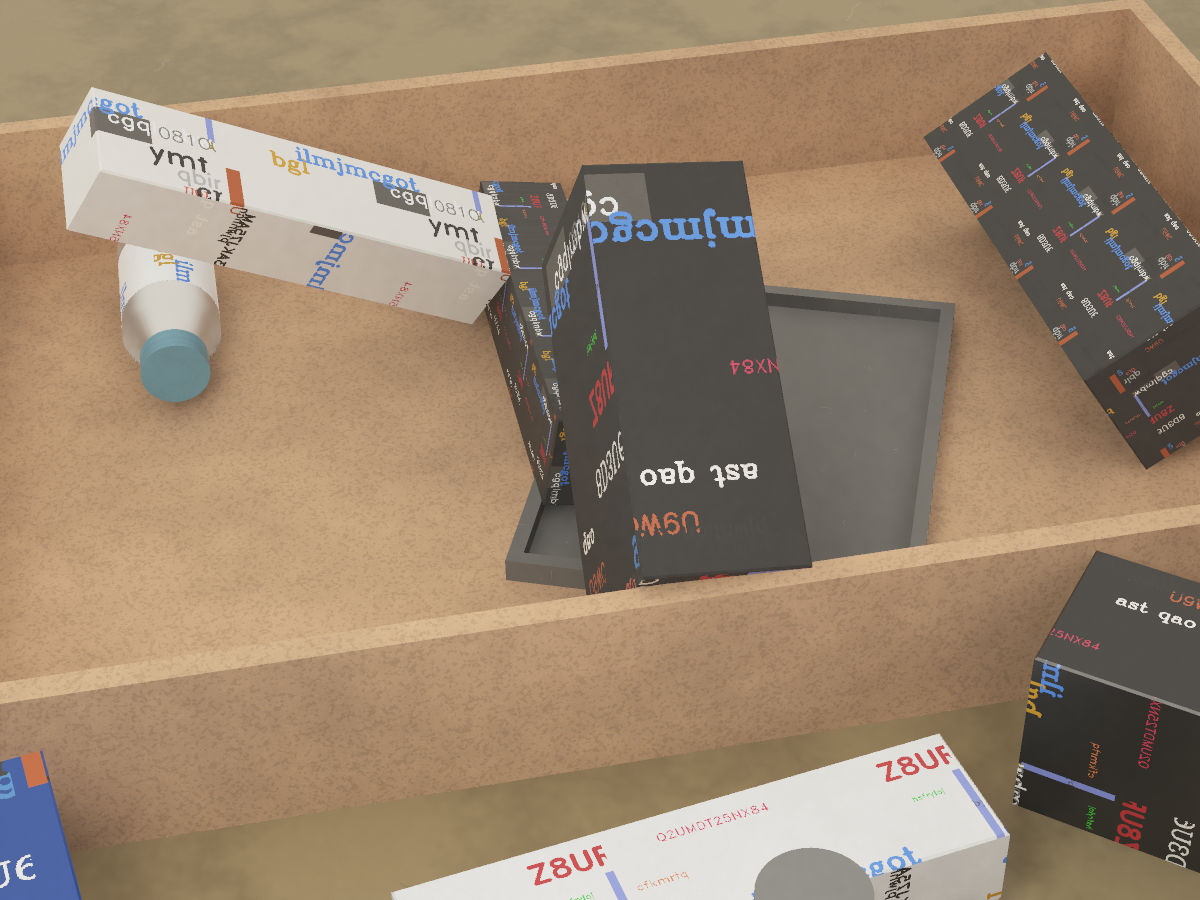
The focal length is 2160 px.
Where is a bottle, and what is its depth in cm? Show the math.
Location: (168, 319)
Endpoints: (121, 323), (219, 318)
Apparent size = sqrt((219 - 121)**2 + (323 - 318)**2) = 98 px
Real size ~ 4.3 cm
Depth = focal length * real size / apparent size = 2160 * 4.3 / 98 = 94.8 cm
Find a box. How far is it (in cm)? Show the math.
Location: (278, 208)
Endpoints: (60, 153), (510, 273)
Apparent size = sqrt((510 - 60)**2 + (273 - 153)**2) = 466 px
Real size ~ 19.7 cm
Depth = focal length * real size / apparent size = 2160 * 19.7 / 466 = 91.3 cm
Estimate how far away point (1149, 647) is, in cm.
73.2
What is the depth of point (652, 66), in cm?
106.5
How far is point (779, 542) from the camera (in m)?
0.76
